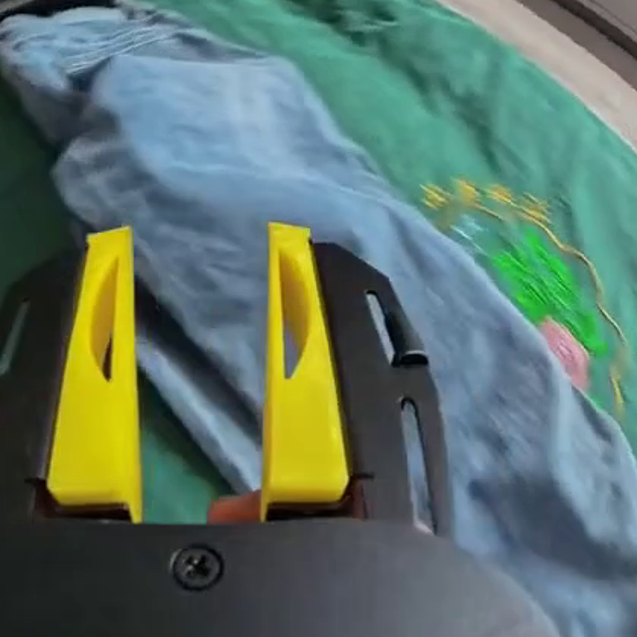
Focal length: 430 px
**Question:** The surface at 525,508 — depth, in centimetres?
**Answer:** Roughly 32.0 cm

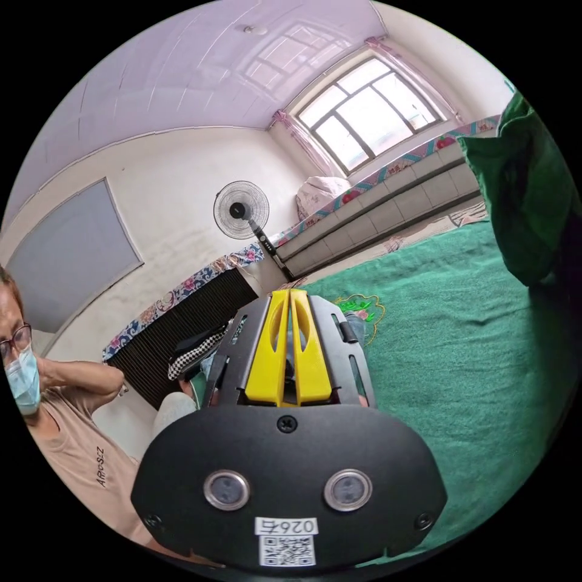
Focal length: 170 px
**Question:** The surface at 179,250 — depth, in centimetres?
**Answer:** Roughly 144.0 cm

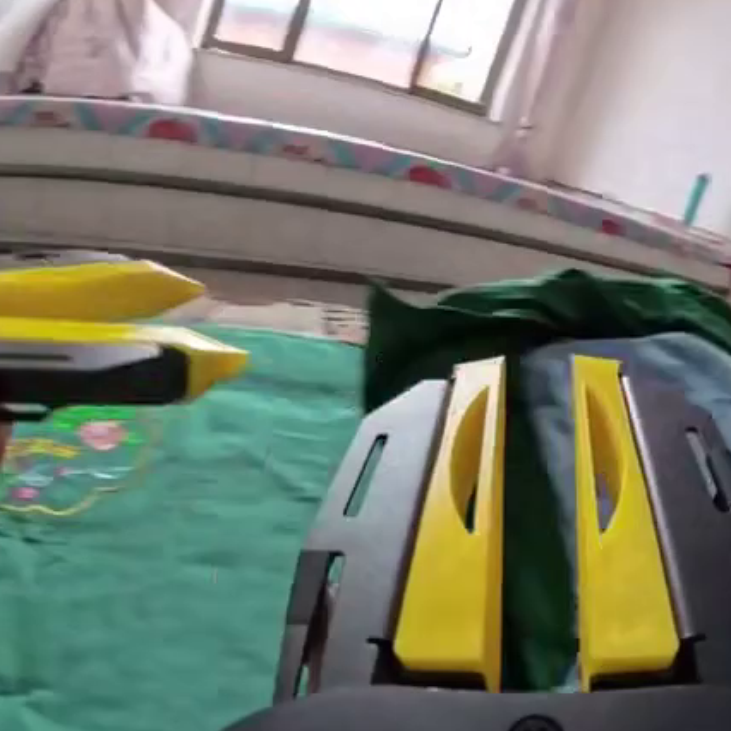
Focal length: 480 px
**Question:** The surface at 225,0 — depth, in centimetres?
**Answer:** Roughly 306.8 cm

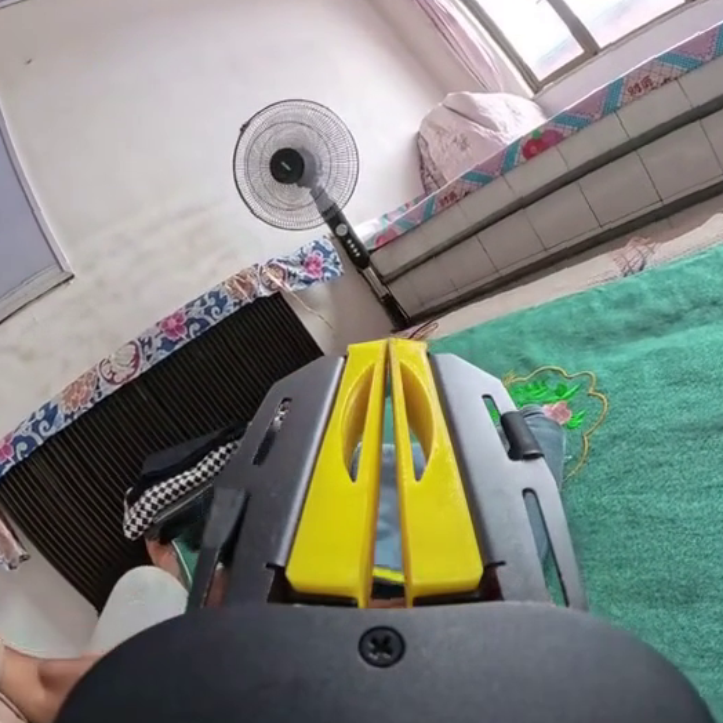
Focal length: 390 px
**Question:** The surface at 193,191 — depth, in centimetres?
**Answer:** Roughly 171.8 cm

